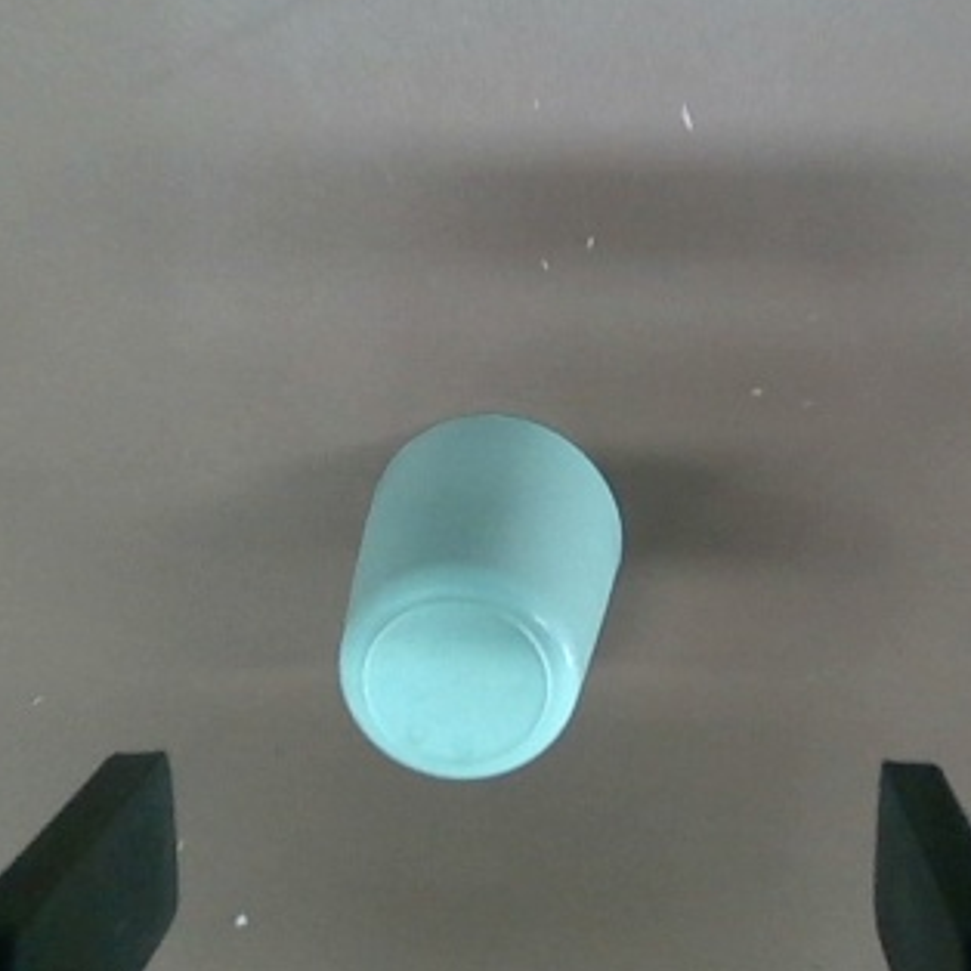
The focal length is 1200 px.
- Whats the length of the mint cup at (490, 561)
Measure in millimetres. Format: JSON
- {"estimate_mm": 99}
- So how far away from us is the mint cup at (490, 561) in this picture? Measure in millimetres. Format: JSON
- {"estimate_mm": 280}
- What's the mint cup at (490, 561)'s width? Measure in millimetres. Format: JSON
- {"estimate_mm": 61}
